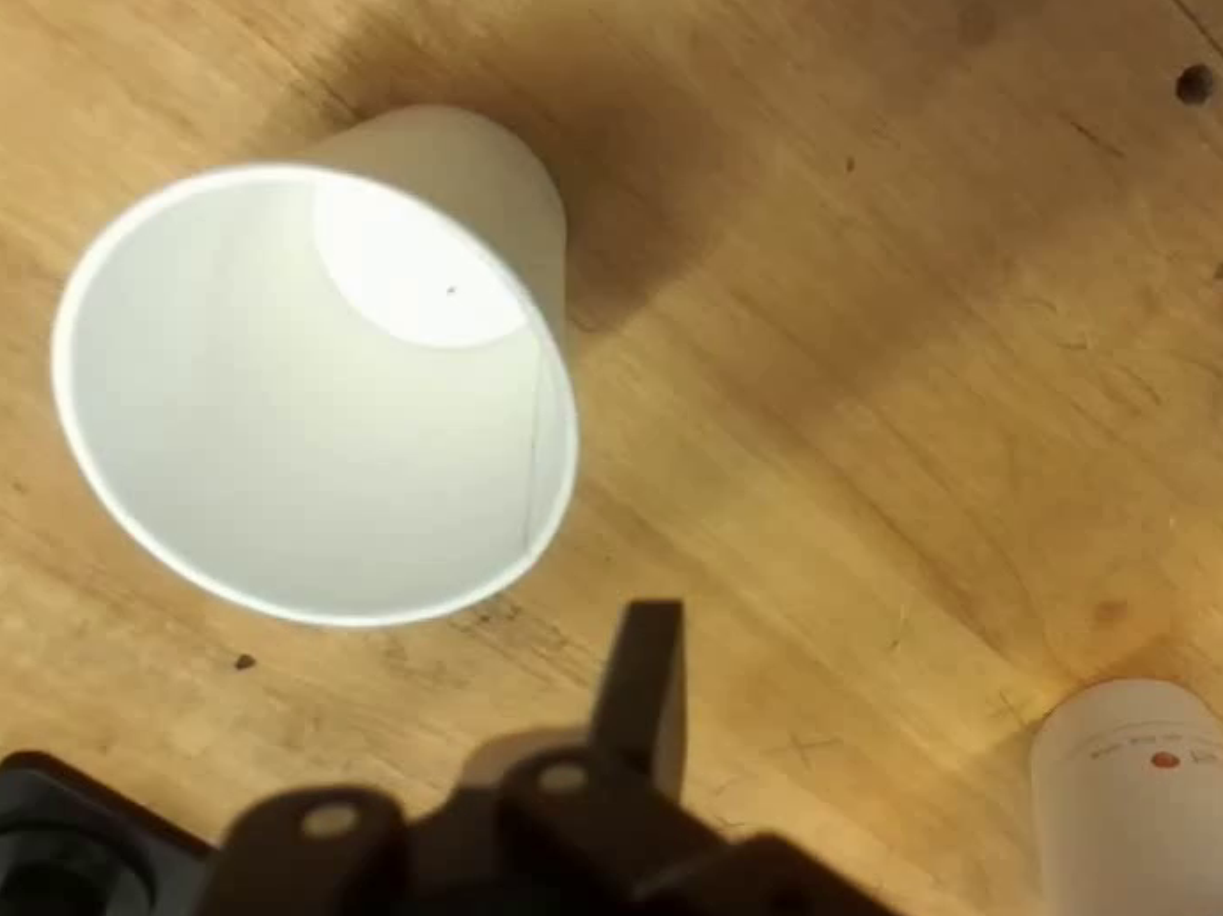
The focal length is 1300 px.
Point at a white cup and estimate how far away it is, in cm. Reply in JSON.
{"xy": [311, 367], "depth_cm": 29.7}
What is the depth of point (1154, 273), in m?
0.331
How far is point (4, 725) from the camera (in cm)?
39.1
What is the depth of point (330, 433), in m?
0.287
